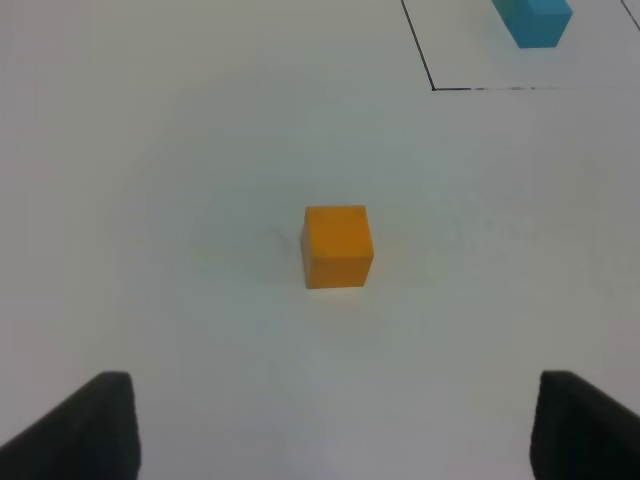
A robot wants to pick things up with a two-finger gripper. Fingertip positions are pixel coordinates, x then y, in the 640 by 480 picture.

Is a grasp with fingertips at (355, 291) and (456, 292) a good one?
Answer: No

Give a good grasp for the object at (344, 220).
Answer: [[286, 258], [379, 258]]

